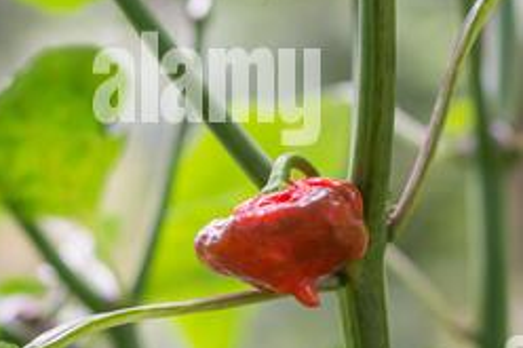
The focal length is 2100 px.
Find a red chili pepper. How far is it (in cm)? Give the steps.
Location: (289, 237)
Opposite edges: (201, 260), (361, 218)
Size in pixels = √((361 - 201)² + (260 - 218)²) = 165 px
Real size ≈ 4.0 cm
Distance from the camera = focal length · real size / size in pixels = 2100 · 4.0 / 165 = 50.9 cm
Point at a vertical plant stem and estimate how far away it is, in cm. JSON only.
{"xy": [372, 178], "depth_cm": 51.2}
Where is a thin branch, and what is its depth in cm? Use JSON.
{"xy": [129, 317], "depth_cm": 51.6}
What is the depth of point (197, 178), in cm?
87.5
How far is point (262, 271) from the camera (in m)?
0.51
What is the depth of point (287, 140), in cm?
80.3
